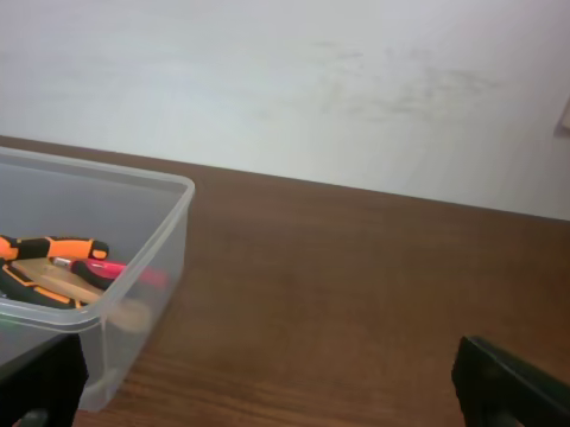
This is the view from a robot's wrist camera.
Input: What's the camera depth reading for the spot at pixel (75, 67)? Answer in a sentence.
Output: Relative to the camera, the spot at pixel (75, 67) sits at a depth of 23.3 inches.
Input: How far away does the spot at pixel (384, 350) sit from the point where this was shot? Tell me briefly.
Output: The spot at pixel (384, 350) sits 13.1 inches from the camera.
Input: Guess how far the spot at pixel (322, 265) is from the lens. Answer in a sentence.
Output: Looking through the camera, the spot at pixel (322, 265) is about 17.0 inches away.
Input: In terms of depth, which comes first from the camera: the spot at pixel (449, 68) or the spot at pixel (20, 247)? Answer in a sentence.
Output: Comparing the spot at pixel (449, 68) and the spot at pixel (20, 247), the smaller distance from the camera belongs to the spot at pixel (20, 247).
Input: Any idea how far the spot at pixel (449, 68) is from the spot at pixel (322, 265)? Answer in a sentence.
Output: A string stretched from the spot at pixel (449, 68) to the spot at pixel (322, 265) would measure 13.7 inches.
Input: Could you work out the distance between the spot at pixel (384, 350) and the spot at pixel (20, 247)? Answer in a sentence.
Output: Taking depth into account, the spot at pixel (384, 350) and the spot at pixel (20, 247) are 12.8 inches apart.
